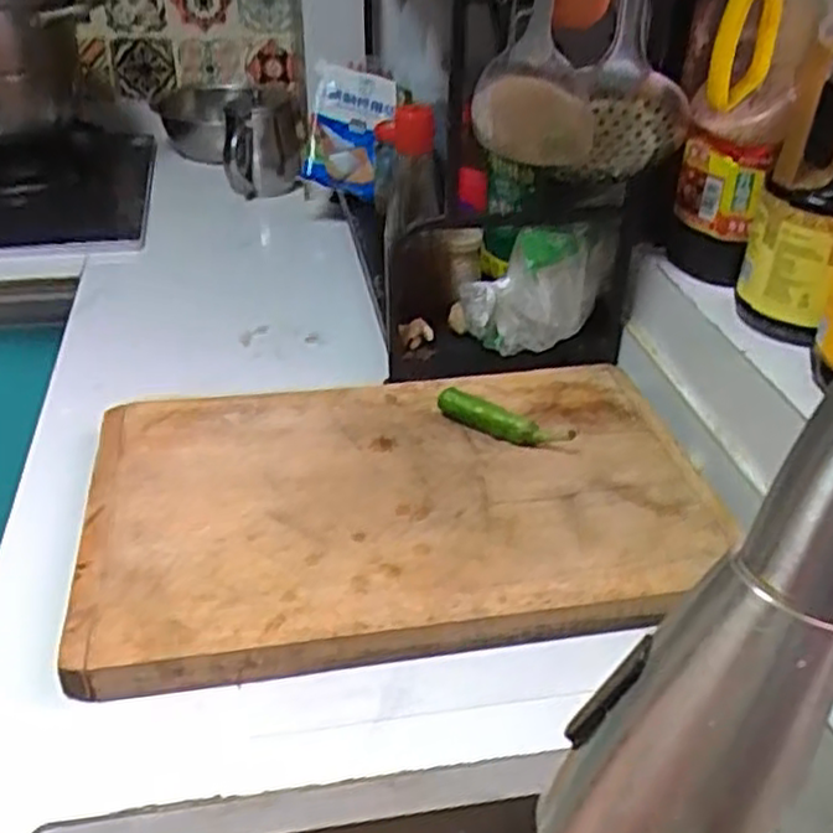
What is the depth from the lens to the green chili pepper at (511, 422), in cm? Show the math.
Opposite edges: (438, 393), (571, 440)
True size across the view ≈ 11.4 cm
Apparent size = √((571 - 438)² + (440 - 393)²) = 141 px
Focal length ≈ 860 px
Depth = focal length · true size / apparent size = 860 · 11.4 / 141 = 69.5 cm
